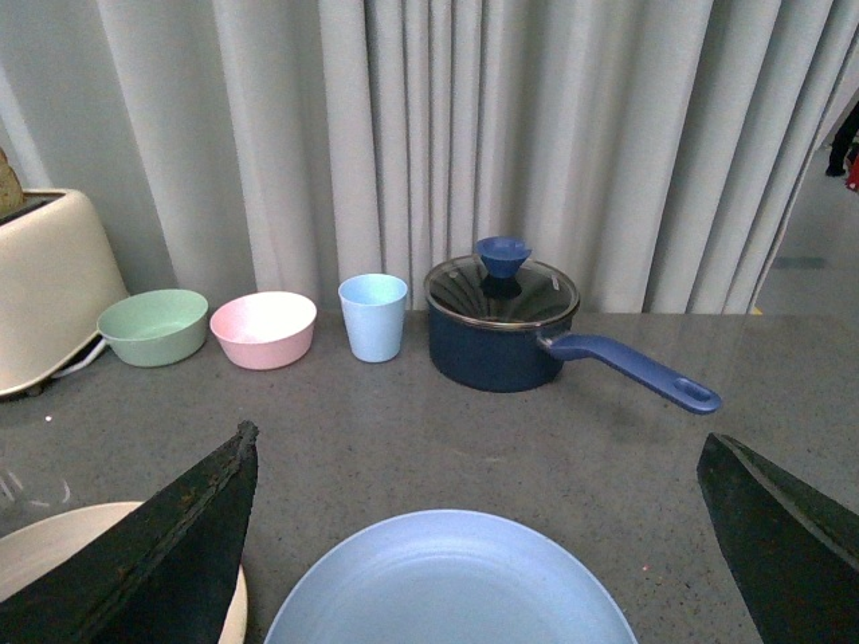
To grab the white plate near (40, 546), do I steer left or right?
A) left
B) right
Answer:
A) left
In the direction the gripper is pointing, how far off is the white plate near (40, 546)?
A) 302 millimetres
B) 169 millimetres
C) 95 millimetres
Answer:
B) 169 millimetres
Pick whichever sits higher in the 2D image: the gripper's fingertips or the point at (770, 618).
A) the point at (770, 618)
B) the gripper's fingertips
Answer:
B) the gripper's fingertips
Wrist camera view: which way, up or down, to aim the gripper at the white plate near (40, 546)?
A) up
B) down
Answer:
B) down
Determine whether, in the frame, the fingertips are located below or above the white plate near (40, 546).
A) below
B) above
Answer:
B) above
